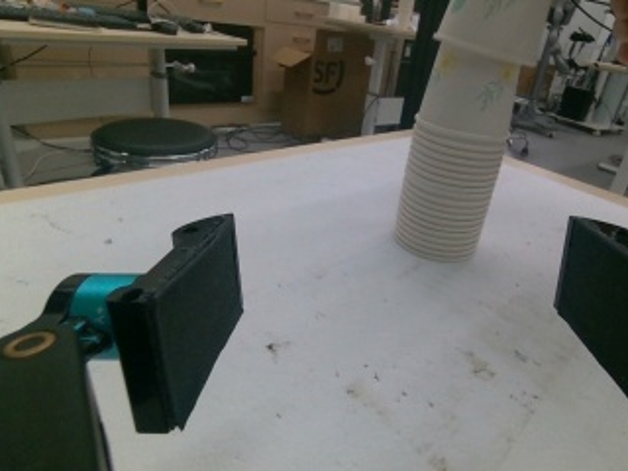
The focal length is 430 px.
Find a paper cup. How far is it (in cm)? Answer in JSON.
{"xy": [471, 83], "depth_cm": 28.4}
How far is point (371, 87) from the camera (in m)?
2.281
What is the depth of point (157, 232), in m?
0.316
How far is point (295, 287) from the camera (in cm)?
28.2
